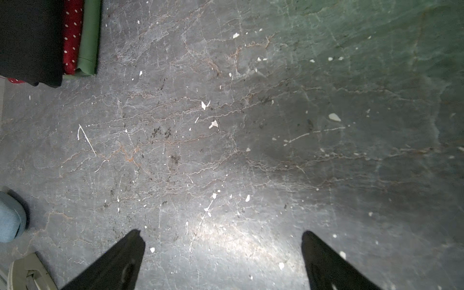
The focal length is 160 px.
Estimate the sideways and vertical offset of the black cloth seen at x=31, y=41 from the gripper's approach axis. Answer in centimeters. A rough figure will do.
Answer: left 25 cm; up 11 cm
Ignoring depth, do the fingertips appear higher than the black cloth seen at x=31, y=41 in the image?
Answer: no
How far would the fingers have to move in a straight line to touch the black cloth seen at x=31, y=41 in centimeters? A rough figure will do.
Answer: about 32 cm
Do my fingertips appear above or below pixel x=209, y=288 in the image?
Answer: above
